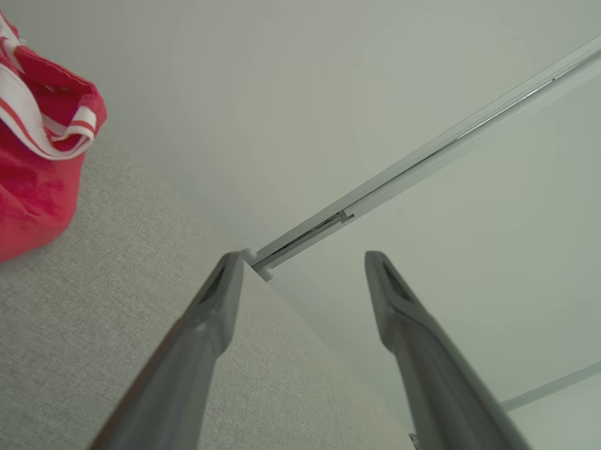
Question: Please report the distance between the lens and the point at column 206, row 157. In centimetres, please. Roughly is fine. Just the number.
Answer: 68

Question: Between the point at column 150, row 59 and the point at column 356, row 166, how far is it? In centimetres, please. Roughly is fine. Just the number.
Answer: 46

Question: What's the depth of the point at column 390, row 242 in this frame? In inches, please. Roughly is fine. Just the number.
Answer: 31

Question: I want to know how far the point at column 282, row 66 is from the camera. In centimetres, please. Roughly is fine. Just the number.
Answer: 60

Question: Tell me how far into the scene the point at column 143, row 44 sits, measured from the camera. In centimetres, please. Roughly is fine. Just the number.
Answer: 58

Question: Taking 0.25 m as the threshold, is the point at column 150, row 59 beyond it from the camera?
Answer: Yes.

